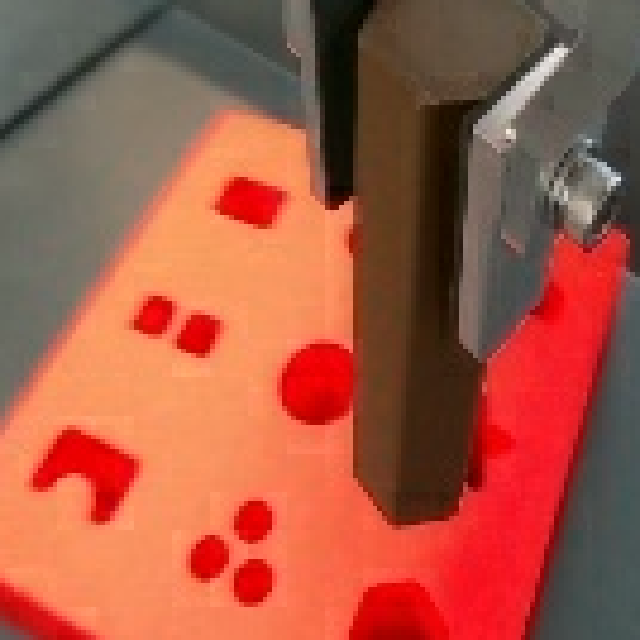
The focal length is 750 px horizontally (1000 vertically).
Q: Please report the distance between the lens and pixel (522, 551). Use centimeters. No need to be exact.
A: 27 cm.
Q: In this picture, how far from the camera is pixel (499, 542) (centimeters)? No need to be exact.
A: 28 cm.
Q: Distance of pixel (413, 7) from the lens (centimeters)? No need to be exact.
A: 14 cm.
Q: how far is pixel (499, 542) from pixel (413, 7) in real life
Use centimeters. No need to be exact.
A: 18 cm.
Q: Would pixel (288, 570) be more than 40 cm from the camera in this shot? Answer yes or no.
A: No.
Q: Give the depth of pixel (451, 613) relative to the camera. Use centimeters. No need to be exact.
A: 26 cm.
